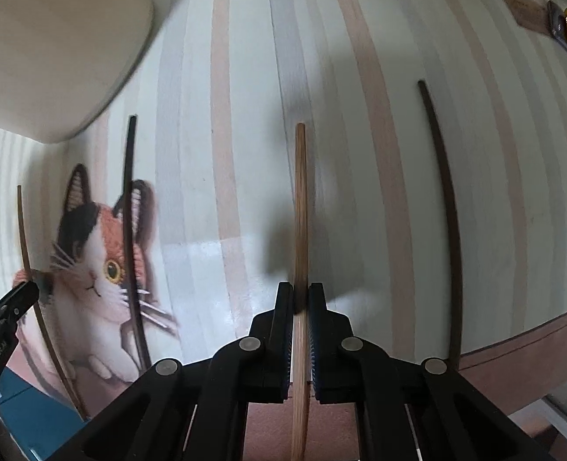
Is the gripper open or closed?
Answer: Nearly closed
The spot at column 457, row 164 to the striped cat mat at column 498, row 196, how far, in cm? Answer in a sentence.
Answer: In the real scene, the spot at column 457, row 164 and the striped cat mat at column 498, row 196 are separated by 3.6 centimetres, point to point.
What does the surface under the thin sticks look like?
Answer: It is a pale striped surface with a picture of a cat on it.
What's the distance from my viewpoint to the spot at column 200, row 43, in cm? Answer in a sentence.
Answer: Measured from the camera, the spot at column 200, row 43 is 14.5 centimetres away.
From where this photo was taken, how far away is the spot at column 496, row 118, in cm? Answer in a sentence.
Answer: The spot at column 496, row 118 lies at roughly 12.1 centimetres from the camera.
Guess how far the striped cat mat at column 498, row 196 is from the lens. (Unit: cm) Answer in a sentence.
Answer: The distance between the lens and the striped cat mat at column 498, row 196 is 12.4 centimetres.
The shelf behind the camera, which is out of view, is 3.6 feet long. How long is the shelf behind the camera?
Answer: The shelf behind the camera is 3.6 feet long.
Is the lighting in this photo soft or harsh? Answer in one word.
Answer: Soft
